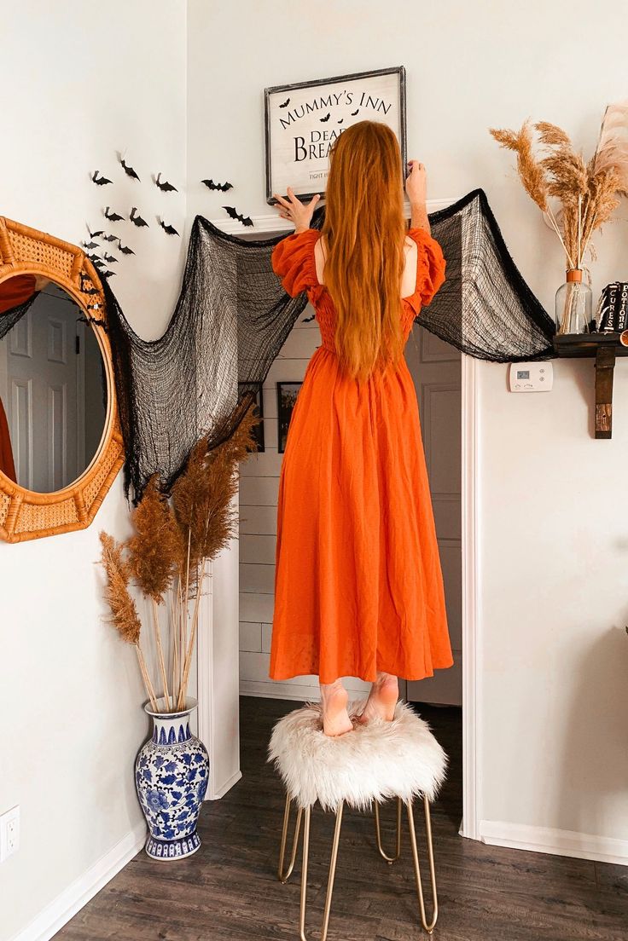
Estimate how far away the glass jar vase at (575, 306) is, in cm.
228.3
